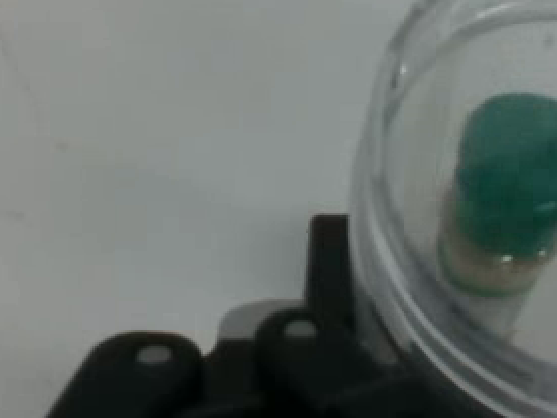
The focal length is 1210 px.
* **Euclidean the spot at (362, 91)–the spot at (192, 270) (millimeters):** 97
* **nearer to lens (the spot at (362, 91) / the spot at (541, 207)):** spot at (541, 207)
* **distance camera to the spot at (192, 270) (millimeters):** 400
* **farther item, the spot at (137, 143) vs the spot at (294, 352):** spot at (137, 143)
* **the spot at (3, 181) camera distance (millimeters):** 413
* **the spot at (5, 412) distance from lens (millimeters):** 372
